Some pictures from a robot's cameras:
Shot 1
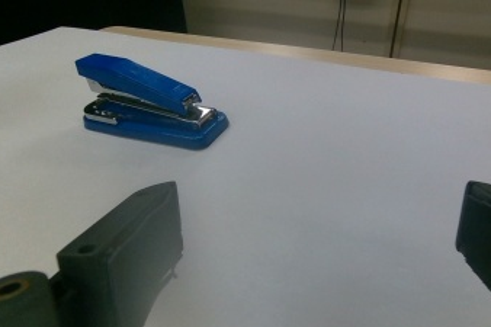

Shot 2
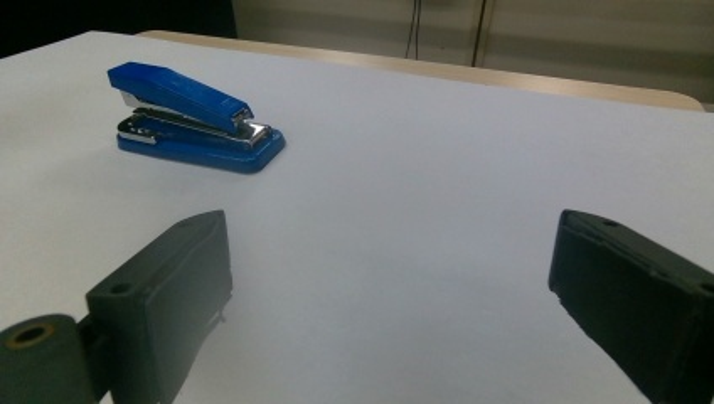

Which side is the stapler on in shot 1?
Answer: Left.
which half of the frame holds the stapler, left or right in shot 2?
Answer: Left.
